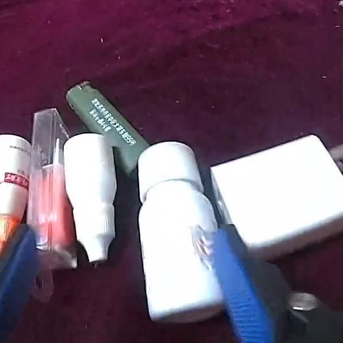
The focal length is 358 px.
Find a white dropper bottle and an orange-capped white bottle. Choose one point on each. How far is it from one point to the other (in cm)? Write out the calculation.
White dropper bottle: at (93, 190), depth ~ 17.5 cm
Orange-capped white bottle: at (3, 190), depth ~ 18.5 cm
Difference in the image plane ~ 5.1 cm
Depth difference = 18.5 - 17.5 = 1.0 cm
Straight-line distance = sqrt(difference in the image plane**2 + depth difference**2) = sqrt(5.1**2 + 1.0**2) = 5.2 cm
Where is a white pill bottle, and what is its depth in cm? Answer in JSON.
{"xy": [174, 234], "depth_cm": 14.0}
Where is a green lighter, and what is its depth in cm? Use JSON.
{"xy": [111, 126], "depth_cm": 20.9}
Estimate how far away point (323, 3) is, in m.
0.250
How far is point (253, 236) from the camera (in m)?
0.135
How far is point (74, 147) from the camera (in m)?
0.186
